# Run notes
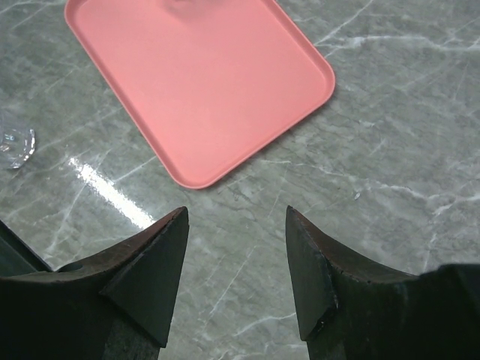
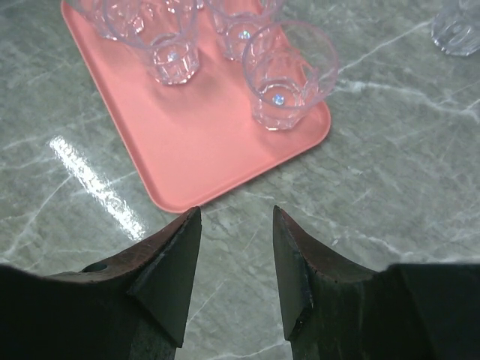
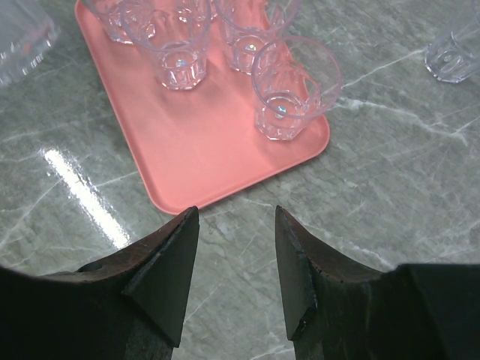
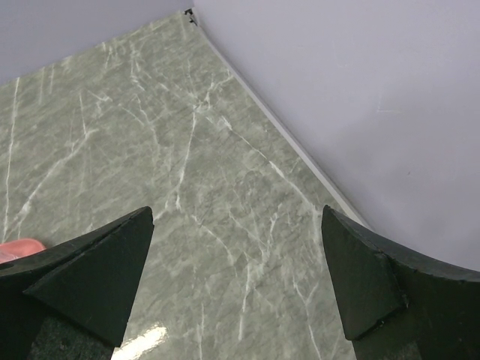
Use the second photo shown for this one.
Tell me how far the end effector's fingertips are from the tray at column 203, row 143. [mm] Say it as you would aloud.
One hundred ninety-nine millimetres
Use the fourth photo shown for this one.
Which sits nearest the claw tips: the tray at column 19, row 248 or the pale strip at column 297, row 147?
The pale strip
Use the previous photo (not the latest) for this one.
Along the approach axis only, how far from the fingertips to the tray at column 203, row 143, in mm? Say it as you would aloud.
One hundred sixty-nine millimetres
